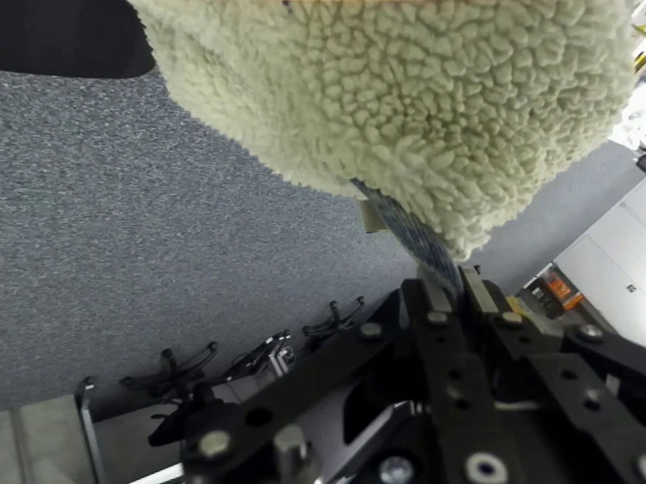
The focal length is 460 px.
- Has the spot at (48, 296) got more than 5 m of space between it and the camera? Write 1 for yes and 0 for no.
- 0
- What is the depth value of the spot at (177, 124)?
- roughly 1.84 m
- what depth is the spot at (63, 142) at
- roughly 1.69 m
- Depth order question: does the spot at (184, 311) come after the spot at (83, 166) going away from the camera? Write 1 for yes and 0 for no.
- 1
- Camera-to-spot at (599, 153) range?
- roughly 4.33 m
